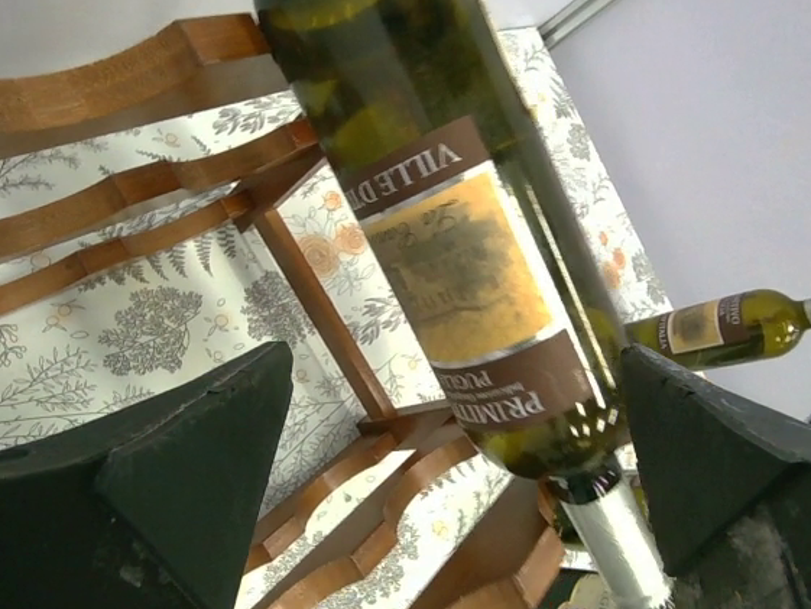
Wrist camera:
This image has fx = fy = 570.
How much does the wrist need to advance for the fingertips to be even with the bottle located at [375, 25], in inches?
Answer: 3.3 inches
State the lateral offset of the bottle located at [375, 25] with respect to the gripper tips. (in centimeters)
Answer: 2.3 centimeters left
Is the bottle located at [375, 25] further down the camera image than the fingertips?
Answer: no
